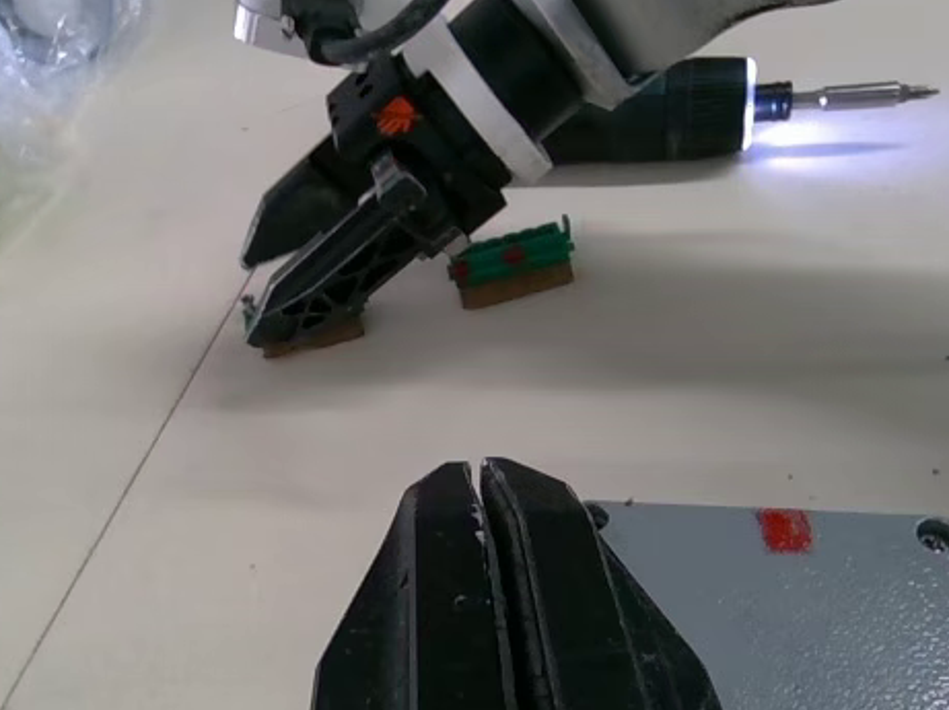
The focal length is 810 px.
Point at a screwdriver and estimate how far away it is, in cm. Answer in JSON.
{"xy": [696, 114], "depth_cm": 31.0}
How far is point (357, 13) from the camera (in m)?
0.225
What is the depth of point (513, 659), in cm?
6.5
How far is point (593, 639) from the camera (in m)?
0.062
